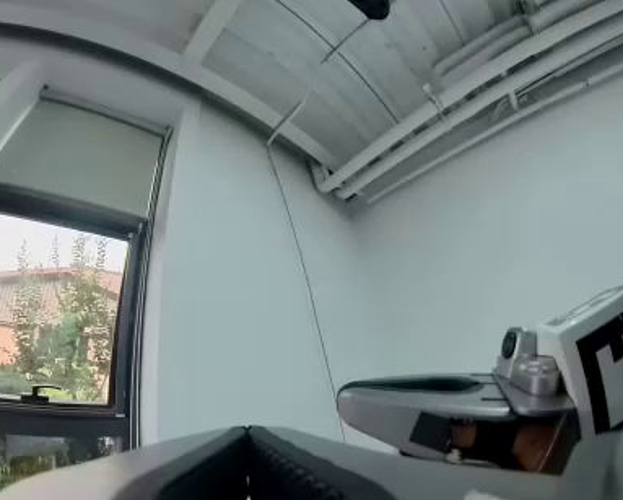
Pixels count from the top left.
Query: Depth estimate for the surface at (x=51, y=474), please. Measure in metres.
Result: ~0.024 m
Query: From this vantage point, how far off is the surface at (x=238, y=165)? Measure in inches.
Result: ~51.0 in
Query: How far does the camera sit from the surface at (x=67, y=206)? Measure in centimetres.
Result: ~69.3 cm
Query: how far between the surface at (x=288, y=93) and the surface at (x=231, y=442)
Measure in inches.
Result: ~74.7 in
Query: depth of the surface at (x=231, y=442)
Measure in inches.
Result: ~2.9 in
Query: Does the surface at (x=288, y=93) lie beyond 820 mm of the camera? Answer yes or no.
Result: Yes
